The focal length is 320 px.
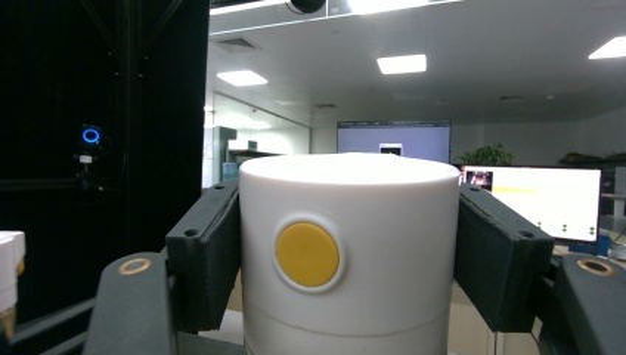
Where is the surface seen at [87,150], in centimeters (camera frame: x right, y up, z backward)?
(-81.8, 10.0, -116.0)

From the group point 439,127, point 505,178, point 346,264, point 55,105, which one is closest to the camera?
point 346,264

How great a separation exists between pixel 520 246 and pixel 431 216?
20 mm

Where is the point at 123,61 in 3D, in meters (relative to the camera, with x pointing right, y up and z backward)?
(-0.725, 0.444, -1.221)

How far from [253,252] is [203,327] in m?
0.020

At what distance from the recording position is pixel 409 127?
445.9 centimetres

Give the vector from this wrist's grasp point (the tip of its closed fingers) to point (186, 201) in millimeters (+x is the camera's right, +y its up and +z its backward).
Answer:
(-492, -87, -1118)

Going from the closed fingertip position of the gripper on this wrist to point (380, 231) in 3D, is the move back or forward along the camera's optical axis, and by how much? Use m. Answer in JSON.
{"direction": "back", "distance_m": 0.046}

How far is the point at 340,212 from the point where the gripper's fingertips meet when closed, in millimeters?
46

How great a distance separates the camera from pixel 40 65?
3.439ft

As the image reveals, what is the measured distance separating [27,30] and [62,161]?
425 mm

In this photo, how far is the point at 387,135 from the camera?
4.496 m

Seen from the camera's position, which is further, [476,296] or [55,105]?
[55,105]

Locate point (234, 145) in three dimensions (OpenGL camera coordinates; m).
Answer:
(-1.340, 0.542, -5.474)

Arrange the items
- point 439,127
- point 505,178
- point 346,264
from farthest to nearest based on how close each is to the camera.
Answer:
1. point 439,127
2. point 505,178
3. point 346,264

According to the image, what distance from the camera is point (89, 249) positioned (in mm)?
1223

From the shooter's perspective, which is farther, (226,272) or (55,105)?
(55,105)

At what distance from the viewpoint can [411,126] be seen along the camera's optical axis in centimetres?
445.9

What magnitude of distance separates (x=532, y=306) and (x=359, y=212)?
0.048m

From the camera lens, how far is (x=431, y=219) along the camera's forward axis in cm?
7.2

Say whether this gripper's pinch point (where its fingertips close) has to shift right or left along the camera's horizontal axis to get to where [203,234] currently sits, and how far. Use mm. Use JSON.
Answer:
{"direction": "left", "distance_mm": 33}

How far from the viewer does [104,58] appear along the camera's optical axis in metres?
1.229

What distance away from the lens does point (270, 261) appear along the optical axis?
0.243ft

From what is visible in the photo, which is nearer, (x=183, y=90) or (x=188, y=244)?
(x=188, y=244)

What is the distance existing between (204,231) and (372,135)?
4.585 metres

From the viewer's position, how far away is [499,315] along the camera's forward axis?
2.95 inches
